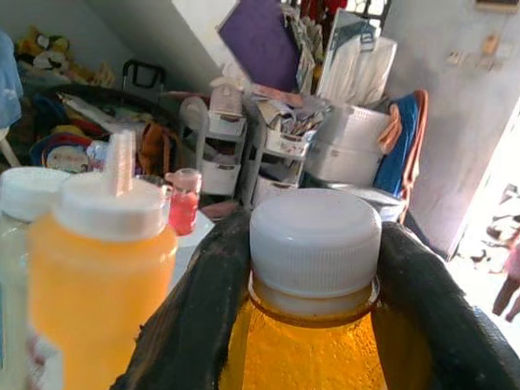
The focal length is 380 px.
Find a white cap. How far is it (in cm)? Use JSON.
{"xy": [108, 205], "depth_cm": 12.5}
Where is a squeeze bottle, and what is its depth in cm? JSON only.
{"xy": [28, 188], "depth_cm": 18.7}
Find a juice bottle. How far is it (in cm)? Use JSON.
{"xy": [103, 252], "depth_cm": 12.8}
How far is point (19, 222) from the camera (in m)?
0.19
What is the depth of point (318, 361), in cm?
8.5
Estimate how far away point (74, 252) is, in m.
0.13
